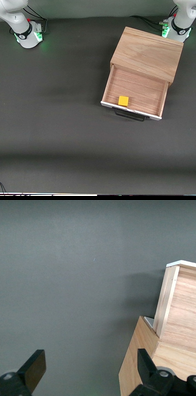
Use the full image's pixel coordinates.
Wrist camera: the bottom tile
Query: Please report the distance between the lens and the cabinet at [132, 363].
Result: Depth: 49.0 cm.
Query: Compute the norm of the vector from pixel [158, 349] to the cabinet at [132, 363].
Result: That's roughly 15.7 cm.
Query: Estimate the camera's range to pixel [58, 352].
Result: Close to 61.6 cm.
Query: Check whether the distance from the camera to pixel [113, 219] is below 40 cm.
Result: No.
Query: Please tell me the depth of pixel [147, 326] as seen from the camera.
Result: Around 45.8 cm.
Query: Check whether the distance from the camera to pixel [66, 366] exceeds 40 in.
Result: No.
